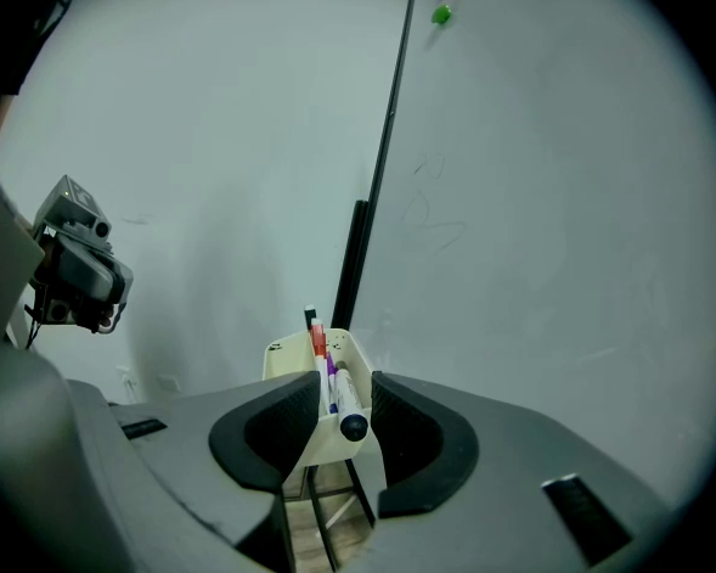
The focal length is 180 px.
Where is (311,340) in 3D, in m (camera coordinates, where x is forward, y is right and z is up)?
(0.204, -0.053, -0.062)

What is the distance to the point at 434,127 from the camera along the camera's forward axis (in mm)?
115

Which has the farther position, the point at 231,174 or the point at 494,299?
the point at 231,174

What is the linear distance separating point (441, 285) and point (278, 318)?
64.6 centimetres

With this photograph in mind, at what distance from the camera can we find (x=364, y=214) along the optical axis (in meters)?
0.216

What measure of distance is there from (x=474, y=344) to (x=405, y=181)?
14.3 cm

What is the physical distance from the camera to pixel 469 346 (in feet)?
0.286

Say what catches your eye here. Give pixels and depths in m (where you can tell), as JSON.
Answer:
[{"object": "dark stand post", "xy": [354, 262], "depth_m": 0.231}, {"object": "white whiteboard marker", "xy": [344, 395]}, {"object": "cream box", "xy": [285, 361], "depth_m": 0.213}]

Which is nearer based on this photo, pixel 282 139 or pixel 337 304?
pixel 337 304

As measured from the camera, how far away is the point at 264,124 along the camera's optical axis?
0.422 metres

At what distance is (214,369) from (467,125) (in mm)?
949

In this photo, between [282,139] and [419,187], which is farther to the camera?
[282,139]

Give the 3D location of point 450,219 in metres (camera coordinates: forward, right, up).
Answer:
(0.106, 0.058, 0.042)

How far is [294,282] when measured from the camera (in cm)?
62.4

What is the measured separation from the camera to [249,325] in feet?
1.997

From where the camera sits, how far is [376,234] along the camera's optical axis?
197 mm

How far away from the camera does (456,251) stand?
0.101 m

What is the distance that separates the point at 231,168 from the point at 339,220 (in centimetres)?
39.7
